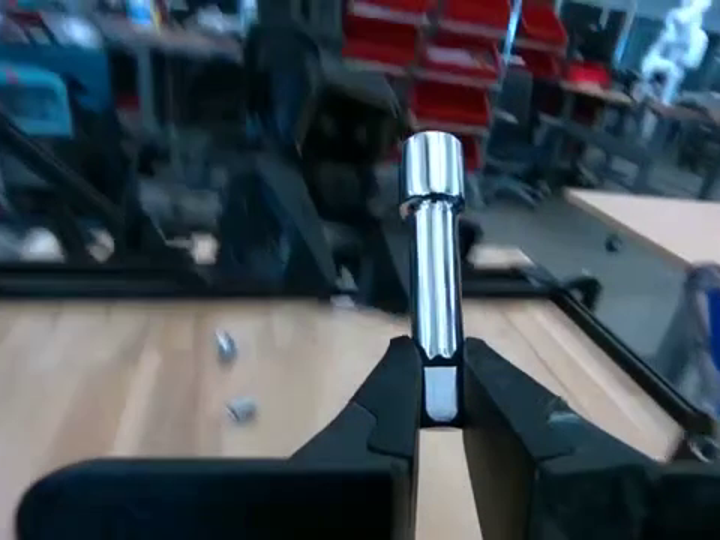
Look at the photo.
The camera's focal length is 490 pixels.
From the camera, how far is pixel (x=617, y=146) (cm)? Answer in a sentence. Pixel (x=617, y=146) sits 347cm from the camera.
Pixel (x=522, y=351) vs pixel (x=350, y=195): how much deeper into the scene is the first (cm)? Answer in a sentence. Relative to the camera, pixel (x=522, y=351) is deeper than pixel (x=350, y=195) by 32cm.
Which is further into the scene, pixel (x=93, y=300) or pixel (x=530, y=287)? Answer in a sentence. Depth comparison of pixel (x=93, y=300) and pixel (x=530, y=287): the farther is pixel (x=530, y=287).
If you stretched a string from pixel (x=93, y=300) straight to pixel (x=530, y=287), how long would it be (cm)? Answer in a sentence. The straight-line distance between pixel (x=93, y=300) and pixel (x=530, y=287) is 57cm.
